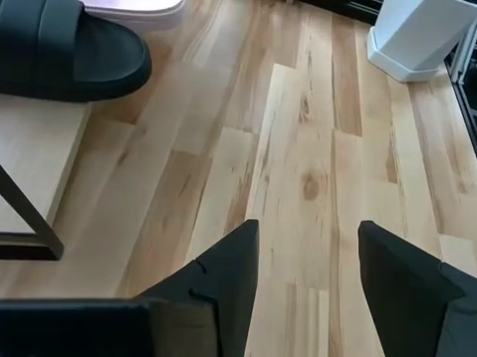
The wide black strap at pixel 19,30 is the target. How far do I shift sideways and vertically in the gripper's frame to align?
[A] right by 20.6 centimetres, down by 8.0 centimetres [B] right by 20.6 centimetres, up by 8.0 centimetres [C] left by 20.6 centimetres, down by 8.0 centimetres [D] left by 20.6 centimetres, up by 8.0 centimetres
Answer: D
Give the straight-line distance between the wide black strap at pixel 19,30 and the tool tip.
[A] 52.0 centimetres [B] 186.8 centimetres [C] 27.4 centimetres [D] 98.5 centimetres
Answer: C
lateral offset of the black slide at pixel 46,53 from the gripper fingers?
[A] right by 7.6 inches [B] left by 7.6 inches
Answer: B
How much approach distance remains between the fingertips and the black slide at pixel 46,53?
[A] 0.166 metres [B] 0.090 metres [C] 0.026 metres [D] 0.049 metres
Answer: A
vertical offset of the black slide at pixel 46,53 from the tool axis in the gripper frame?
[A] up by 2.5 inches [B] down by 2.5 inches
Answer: A
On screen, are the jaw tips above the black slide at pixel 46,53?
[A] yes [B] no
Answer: B
